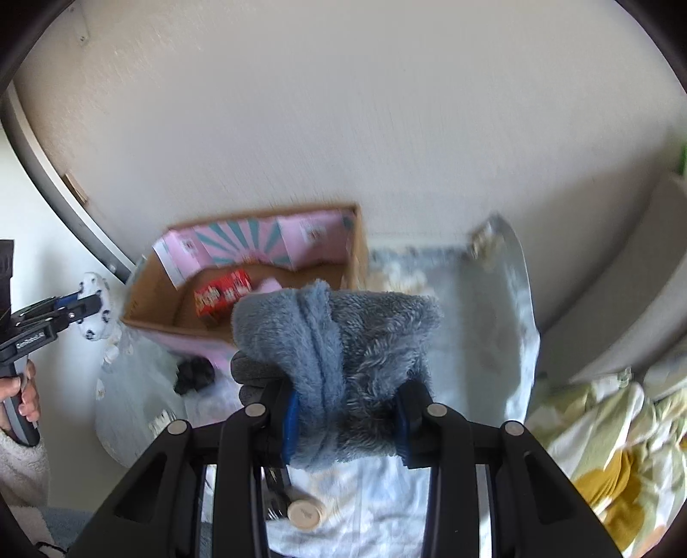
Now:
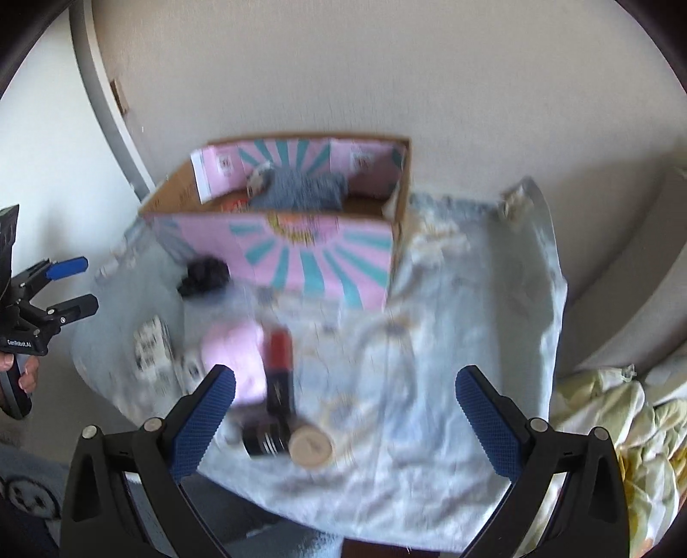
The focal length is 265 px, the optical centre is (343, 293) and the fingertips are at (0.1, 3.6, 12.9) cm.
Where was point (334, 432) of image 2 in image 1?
[323, 497]
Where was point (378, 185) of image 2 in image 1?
[335, 251]
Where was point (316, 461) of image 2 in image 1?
[310, 524]
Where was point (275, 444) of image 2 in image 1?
[276, 514]
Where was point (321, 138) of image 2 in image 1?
[268, 217]
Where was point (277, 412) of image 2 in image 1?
[275, 488]
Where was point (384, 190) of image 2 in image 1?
[342, 254]
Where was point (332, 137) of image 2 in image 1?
[278, 215]
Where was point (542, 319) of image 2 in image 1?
[510, 378]
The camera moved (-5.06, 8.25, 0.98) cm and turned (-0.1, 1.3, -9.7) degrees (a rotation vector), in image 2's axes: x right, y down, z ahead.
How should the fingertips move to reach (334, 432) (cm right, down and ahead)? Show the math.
In image 1: (323, 497)
Lens distortion: too large to triangulate
Estimated depth ≈ 19.4 cm
Right of the camera ≈ -0.7 cm
Down from the camera ≈ 11.4 cm
From the fingertips = (right, down, depth) − fingertips = (-0.7, 11.4, 19.4) − (0.1, 3.6, 12.9) = (-0.8, 7.8, 6.5) cm
Is that point where the fingertips would close? no
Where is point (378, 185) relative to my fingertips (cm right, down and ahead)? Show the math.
In image 1: (335, 251)
Lens distortion: too large to triangulate
Estimated depth ≈ 31.5 cm
Right of the camera ≈ 4.4 cm
Down from the camera ≈ -13.8 cm
From the fingertips = (right, down, depth) − fingertips = (4.4, -13.8, 31.5) − (0.1, 3.6, 12.9) = (4.3, -17.4, 18.6) cm
Is that point where the fingertips would close? no
